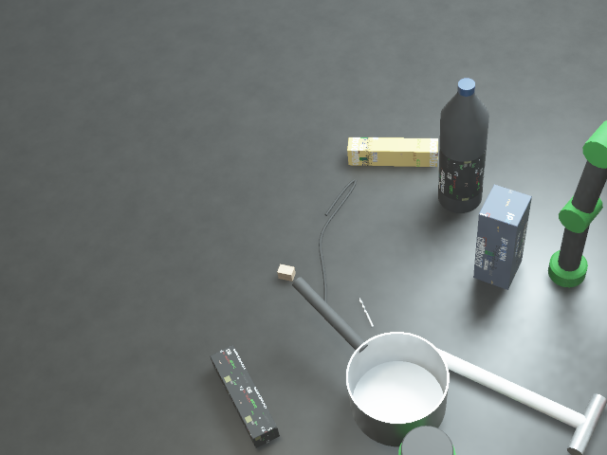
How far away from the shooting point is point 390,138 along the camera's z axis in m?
1.897

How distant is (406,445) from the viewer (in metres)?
1.413

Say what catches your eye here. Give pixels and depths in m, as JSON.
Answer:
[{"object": "bottle", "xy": [463, 150], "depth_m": 1.672}, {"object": "pot", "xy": [389, 378], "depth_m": 1.605}]

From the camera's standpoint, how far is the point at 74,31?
90.14 inches

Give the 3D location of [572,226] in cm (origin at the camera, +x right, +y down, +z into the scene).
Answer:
(46.0, -0.2, 155.5)

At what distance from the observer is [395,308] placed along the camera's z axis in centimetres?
169.7

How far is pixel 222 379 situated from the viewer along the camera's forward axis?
5.244ft

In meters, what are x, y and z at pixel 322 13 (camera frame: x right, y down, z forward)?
(0.048, -0.526, 2.237)

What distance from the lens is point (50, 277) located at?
5.978 ft

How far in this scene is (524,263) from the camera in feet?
5.680

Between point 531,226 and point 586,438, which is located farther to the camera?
point 531,226

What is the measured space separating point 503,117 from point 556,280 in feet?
1.449

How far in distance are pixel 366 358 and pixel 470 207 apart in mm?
414

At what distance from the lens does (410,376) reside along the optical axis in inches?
63.14

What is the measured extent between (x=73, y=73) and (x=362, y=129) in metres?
0.731

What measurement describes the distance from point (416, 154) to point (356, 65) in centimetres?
34.5

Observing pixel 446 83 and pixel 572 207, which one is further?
pixel 446 83
